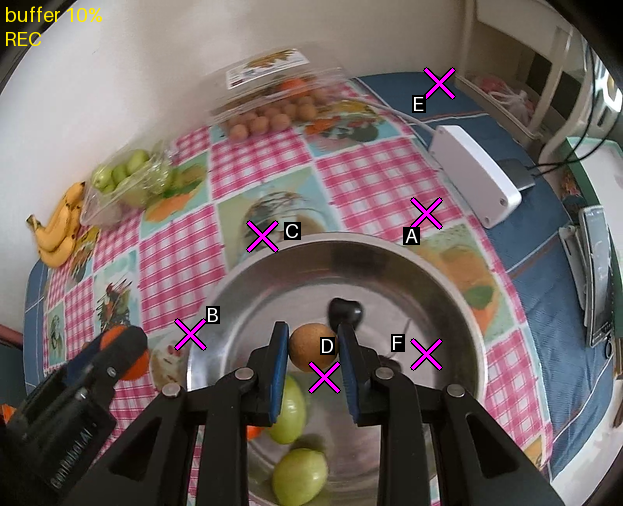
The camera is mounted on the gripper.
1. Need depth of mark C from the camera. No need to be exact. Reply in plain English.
Close to 0.23 m.
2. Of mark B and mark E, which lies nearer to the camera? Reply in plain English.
Mark B, it seems.
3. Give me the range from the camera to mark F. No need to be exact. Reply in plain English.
Estimated at 0.17 m.
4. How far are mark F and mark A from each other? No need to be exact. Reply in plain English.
Around 0.13 m.
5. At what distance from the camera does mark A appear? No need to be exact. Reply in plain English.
0.21 m.
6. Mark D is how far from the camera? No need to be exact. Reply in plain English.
It's about 0.18 m away.
